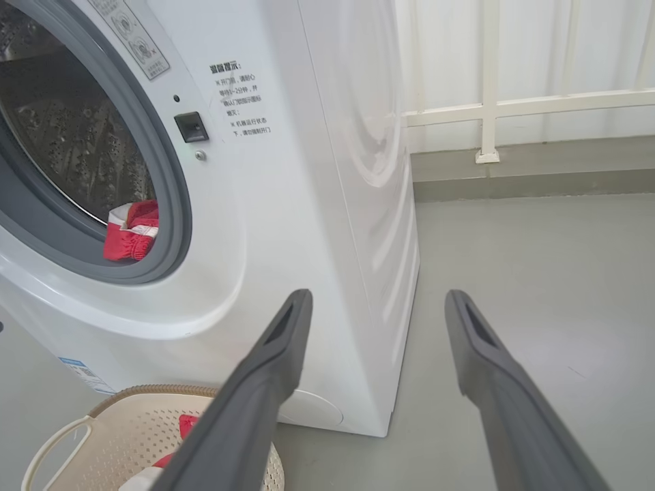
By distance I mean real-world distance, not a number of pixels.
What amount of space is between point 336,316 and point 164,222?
7.43 inches

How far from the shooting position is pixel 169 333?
0.45m

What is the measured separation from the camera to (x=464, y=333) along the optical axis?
79 mm

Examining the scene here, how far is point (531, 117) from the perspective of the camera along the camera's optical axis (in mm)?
920

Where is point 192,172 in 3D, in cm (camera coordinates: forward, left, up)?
(29.5, 11.3, 6.1)

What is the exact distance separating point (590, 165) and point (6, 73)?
1.14 m

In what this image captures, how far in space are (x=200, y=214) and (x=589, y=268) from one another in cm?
72.3

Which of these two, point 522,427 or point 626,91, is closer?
point 522,427

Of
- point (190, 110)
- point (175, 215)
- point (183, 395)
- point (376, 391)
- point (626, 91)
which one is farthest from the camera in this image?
point (626, 91)

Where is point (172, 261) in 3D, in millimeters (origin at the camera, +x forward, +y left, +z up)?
(377, 165, -17)

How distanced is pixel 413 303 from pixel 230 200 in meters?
0.48

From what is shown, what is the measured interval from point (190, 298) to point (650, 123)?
3.990 ft

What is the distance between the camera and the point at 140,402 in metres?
0.51

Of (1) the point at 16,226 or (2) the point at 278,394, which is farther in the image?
(1) the point at 16,226

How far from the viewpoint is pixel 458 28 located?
828mm

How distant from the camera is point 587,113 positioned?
866 millimetres

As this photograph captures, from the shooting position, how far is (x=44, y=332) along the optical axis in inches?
22.10

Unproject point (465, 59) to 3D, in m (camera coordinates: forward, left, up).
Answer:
(0.862, -0.375, 0.509)

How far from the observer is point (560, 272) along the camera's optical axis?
0.63 metres

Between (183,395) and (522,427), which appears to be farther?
(183,395)

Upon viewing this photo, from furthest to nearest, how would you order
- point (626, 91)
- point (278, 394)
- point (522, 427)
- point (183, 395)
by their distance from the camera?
point (626, 91)
point (183, 395)
point (278, 394)
point (522, 427)

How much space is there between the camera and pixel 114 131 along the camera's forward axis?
1.841 ft

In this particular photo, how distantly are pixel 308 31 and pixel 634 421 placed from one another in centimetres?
59.4
